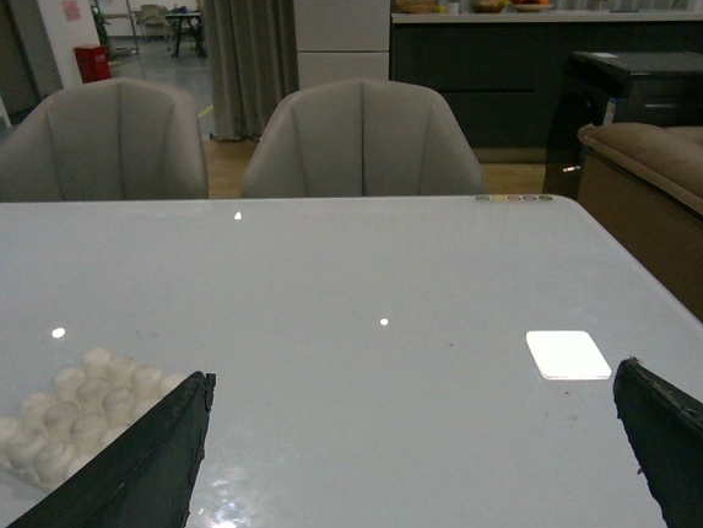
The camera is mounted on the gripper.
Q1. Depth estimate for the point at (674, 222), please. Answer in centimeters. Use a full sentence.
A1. In camera coordinates, the point at (674, 222) has a depth of 111.1 cm.

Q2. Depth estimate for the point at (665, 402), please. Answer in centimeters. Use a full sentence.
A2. In camera coordinates, the point at (665, 402) has a depth of 8.3 cm.

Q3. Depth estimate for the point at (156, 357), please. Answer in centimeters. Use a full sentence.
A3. In camera coordinates, the point at (156, 357) has a depth of 51.9 cm.

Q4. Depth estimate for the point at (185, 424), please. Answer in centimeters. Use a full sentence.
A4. In camera coordinates, the point at (185, 424) has a depth of 8.7 cm.

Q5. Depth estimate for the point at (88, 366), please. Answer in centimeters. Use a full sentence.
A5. In camera coordinates, the point at (88, 366) has a depth of 45.6 cm.

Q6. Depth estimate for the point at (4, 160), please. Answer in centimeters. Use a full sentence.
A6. In camera coordinates, the point at (4, 160) has a depth of 98.4 cm.

